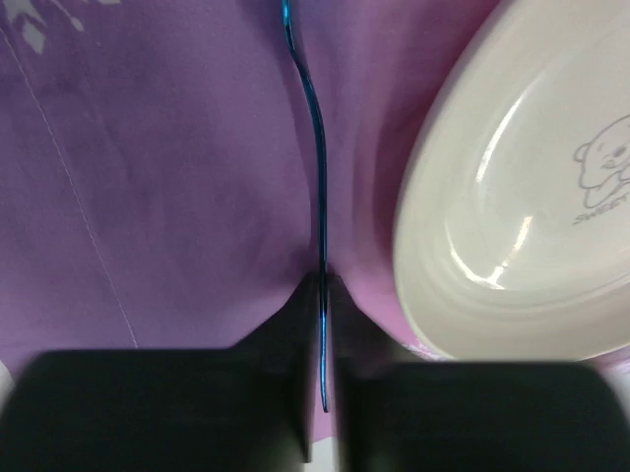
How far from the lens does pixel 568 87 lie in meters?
0.118

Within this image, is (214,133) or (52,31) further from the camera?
(214,133)

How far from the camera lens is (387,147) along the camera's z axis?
4.73 inches

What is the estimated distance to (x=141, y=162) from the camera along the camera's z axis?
107 mm

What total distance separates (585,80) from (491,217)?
0.053 m

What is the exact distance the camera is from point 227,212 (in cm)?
12.3

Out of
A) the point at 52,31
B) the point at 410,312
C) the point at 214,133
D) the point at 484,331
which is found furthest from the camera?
the point at 484,331

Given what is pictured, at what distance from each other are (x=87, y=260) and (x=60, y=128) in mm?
44

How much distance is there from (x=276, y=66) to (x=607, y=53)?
0.325ft

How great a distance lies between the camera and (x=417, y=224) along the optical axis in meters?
0.132

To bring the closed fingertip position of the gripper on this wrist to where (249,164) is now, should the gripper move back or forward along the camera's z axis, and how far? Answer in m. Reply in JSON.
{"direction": "back", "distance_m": 0.035}

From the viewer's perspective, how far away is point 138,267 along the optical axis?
128 millimetres

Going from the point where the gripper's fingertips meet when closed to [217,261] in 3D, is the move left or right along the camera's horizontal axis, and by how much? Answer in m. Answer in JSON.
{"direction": "left", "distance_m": 0.037}

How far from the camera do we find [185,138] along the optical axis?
0.105 metres

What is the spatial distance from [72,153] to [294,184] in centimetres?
6.2

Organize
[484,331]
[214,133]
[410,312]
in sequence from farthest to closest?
1. [484,331]
2. [410,312]
3. [214,133]

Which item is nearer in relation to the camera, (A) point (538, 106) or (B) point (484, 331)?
(A) point (538, 106)

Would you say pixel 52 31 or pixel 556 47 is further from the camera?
pixel 556 47

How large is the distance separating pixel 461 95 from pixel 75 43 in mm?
97

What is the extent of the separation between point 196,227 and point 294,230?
3.2 centimetres

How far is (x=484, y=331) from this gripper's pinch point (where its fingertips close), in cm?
8.4

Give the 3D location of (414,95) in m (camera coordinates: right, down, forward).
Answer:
(0.028, -0.041, 0.111)

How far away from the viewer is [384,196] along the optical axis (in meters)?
0.131

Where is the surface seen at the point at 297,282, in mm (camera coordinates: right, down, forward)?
(-9, 18, 148)

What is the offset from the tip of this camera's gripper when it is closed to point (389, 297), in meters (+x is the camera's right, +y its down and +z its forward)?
(0.029, 0.007, 0.016)

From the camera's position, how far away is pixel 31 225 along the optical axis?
11.1cm

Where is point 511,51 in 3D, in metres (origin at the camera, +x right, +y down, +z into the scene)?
(0.052, -0.051, 0.104)
